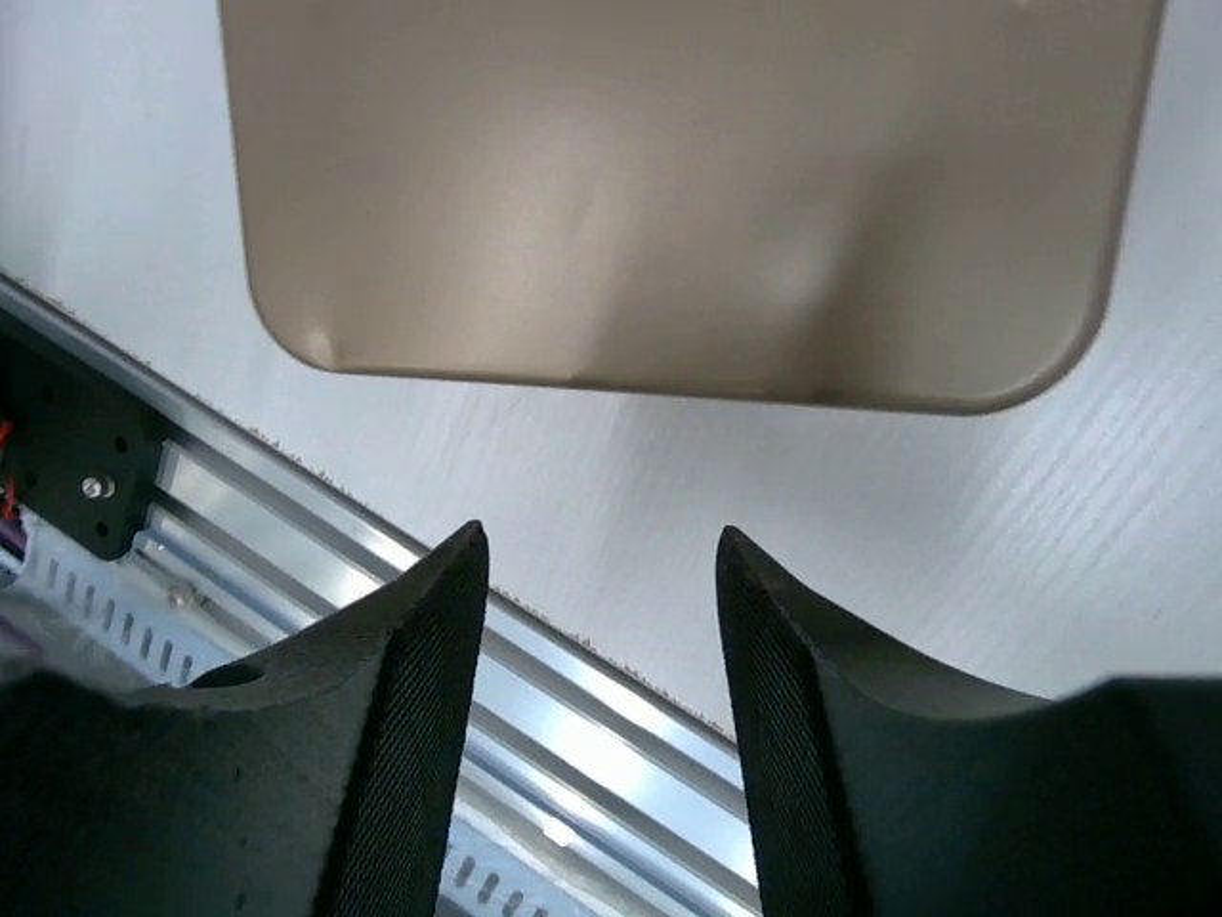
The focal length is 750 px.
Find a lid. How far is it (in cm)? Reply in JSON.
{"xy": [829, 201], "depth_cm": 13.3}
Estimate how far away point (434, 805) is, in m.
0.11
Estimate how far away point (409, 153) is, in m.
0.16
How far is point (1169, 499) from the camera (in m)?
0.18
